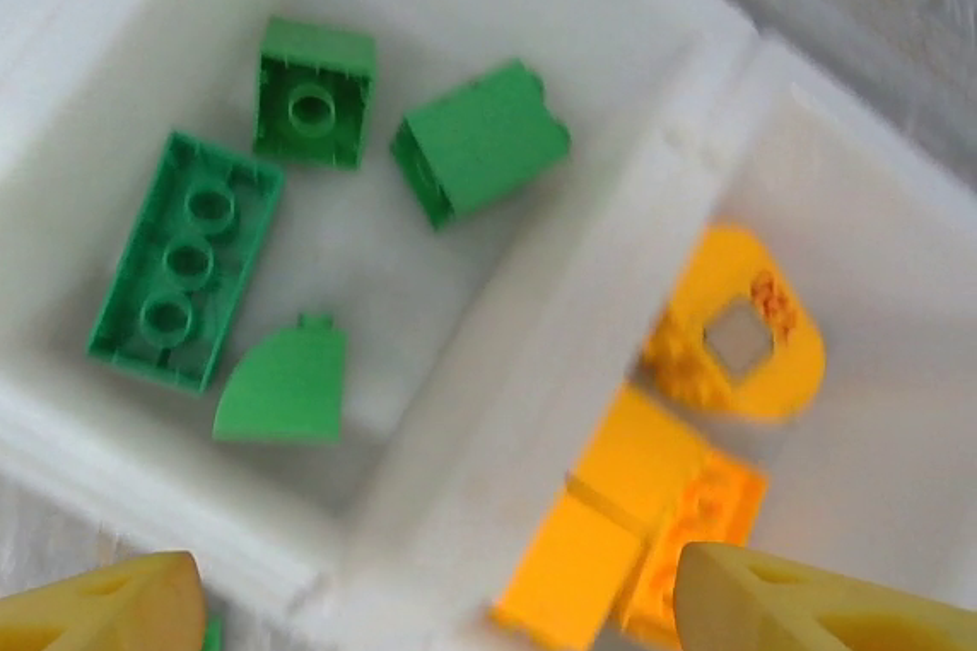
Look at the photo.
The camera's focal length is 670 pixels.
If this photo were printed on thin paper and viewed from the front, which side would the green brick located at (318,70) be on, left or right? Left
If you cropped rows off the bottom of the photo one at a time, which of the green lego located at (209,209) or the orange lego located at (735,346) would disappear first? The orange lego
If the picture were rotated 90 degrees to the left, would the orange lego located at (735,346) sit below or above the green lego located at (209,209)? Above
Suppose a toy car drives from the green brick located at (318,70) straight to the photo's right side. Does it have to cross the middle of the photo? Yes
